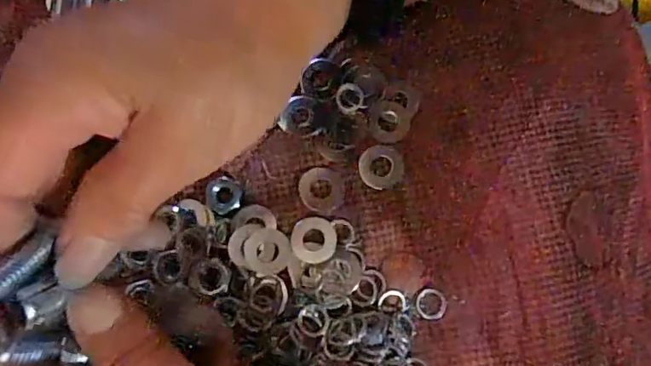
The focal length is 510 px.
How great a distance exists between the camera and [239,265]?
0.774 feet

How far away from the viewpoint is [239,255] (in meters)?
0.237

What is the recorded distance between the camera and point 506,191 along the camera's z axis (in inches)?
9.76

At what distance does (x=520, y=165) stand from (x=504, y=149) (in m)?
0.011

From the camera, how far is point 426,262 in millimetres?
243

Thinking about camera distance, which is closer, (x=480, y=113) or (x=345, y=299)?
(x=345, y=299)

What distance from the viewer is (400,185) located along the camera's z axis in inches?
9.66

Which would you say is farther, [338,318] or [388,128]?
[388,128]

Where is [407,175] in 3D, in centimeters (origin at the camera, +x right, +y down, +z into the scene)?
(4.0, -0.3, 24.7)

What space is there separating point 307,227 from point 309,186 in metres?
0.020

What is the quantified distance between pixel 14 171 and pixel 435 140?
0.179 meters

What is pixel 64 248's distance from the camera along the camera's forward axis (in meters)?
0.155

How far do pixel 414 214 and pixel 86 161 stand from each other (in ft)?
0.486

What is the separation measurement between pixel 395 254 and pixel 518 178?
72 mm

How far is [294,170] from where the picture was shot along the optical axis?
0.248 meters

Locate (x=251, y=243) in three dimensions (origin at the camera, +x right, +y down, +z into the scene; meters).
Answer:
(-0.034, 0.028, 0.238)

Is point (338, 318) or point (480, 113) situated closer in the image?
point (338, 318)

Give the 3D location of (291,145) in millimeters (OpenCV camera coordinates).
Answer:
(-17, -19, 251)

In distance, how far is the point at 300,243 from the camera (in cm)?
23.7

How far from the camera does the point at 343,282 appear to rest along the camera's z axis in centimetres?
23.4

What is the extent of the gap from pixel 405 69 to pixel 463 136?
44mm
